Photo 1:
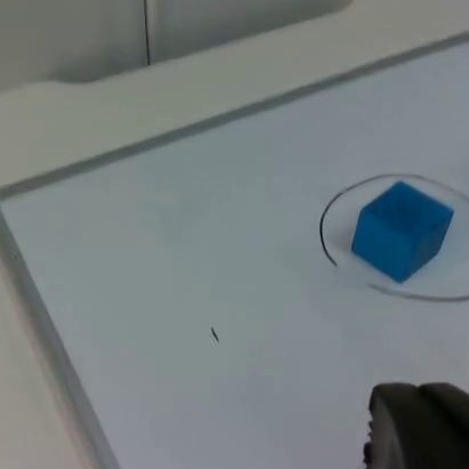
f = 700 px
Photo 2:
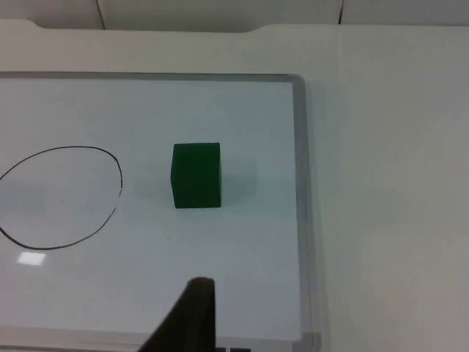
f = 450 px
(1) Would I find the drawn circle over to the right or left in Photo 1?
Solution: right
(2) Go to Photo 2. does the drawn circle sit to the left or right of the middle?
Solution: left
